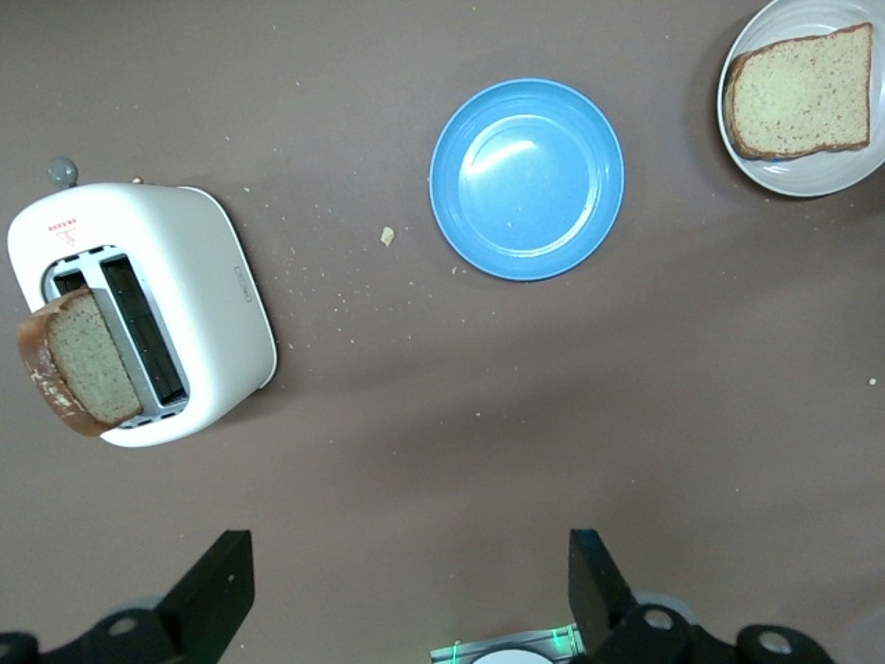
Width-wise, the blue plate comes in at 7.8 inches.
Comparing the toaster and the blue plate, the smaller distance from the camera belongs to the toaster.
